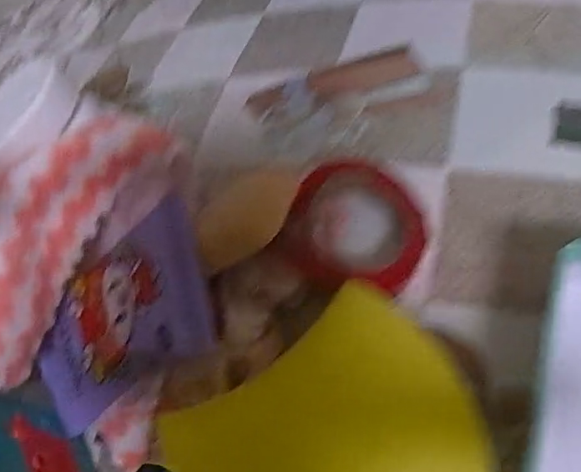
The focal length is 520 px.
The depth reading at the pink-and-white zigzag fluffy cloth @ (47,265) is 18.1 cm.
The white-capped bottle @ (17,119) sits 17.0 cm from the camera.
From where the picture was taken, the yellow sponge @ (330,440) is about 13.9 cm away.
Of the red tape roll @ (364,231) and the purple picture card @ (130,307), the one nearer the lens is the purple picture card.
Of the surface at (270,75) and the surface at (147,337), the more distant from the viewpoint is the surface at (270,75).
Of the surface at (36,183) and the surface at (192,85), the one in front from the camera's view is the surface at (36,183).
